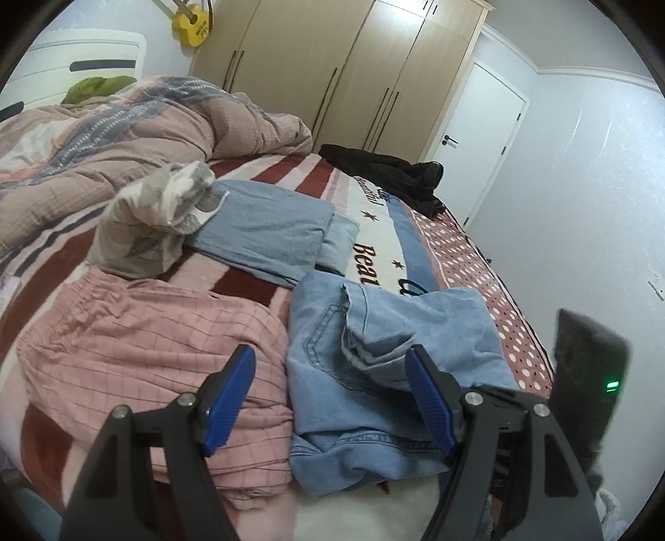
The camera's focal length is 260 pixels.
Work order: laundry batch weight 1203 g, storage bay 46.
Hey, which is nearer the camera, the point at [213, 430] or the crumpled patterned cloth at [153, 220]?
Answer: the point at [213, 430]
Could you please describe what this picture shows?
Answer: A two-fingered gripper with blue pads is held over a bed strewn with clothes and a rumpled quilt, with tall wardrobes and a white door behind.
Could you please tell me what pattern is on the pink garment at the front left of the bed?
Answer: It has a checked pattern of thin, darker lines.
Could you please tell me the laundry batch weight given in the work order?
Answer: 1203 g
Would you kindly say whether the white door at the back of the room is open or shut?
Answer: The white door is shut.
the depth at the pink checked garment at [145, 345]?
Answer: 0.165m
